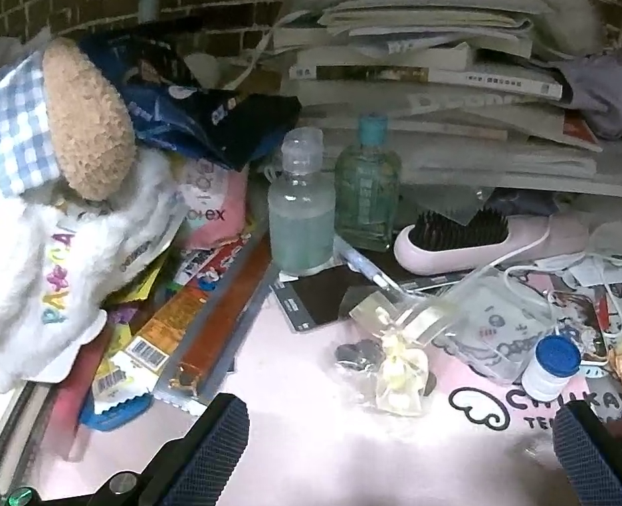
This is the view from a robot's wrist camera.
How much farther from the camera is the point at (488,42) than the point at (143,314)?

approx. 6.9 centimetres

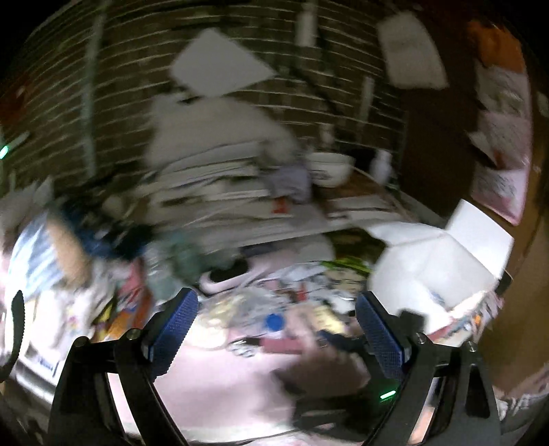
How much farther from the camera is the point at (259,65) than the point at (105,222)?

approx. 17.9 centimetres

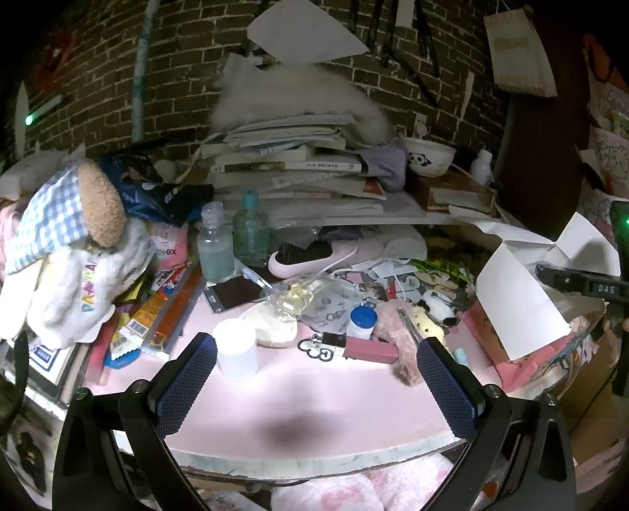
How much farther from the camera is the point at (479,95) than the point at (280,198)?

approx. 14.4 centimetres

